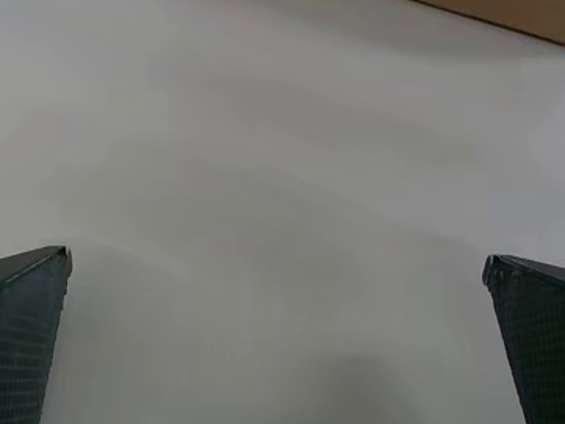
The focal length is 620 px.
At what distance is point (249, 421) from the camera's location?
97 mm

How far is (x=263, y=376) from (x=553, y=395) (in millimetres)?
44

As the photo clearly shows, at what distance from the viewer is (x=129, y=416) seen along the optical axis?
0.092 meters

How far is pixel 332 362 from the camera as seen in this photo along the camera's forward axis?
0.350 feet

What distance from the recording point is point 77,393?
9.2cm

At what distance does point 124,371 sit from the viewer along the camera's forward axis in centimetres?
9.7

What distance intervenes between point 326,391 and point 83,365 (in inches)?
1.57

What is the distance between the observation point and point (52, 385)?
92 mm

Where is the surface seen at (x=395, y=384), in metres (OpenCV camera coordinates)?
(0.019, 0.029, 0.106)

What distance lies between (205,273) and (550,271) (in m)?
0.058

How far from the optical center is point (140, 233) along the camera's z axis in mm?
118

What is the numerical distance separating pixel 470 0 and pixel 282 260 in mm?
152

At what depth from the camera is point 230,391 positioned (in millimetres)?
99

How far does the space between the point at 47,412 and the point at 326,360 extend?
46mm

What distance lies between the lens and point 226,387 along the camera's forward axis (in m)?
0.100

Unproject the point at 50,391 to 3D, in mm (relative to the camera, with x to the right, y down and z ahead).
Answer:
(-35, 28, 91)

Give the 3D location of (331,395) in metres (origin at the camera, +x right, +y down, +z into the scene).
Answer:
(0.008, 0.031, 0.103)
